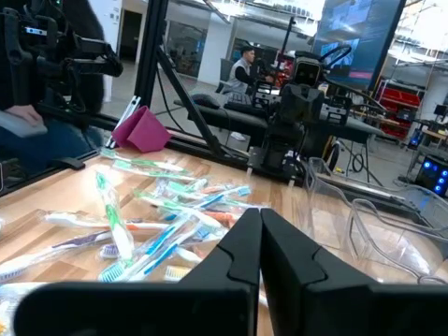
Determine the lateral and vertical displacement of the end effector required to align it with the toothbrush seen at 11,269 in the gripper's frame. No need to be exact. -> left: 0.22 m and down: 0.14 m
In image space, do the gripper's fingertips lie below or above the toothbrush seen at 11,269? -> above
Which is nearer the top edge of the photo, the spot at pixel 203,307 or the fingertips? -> the fingertips
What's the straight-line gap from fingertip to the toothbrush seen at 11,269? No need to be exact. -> ~0.30 m
